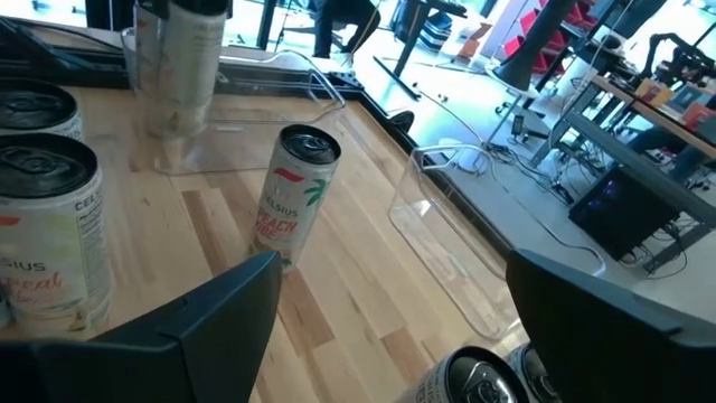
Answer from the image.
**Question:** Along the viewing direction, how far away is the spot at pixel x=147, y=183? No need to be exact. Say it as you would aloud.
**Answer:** forty-one centimetres

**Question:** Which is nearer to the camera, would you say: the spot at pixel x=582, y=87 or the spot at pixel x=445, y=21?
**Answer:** the spot at pixel x=582, y=87

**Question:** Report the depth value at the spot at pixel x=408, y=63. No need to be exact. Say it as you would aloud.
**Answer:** four hundred one centimetres

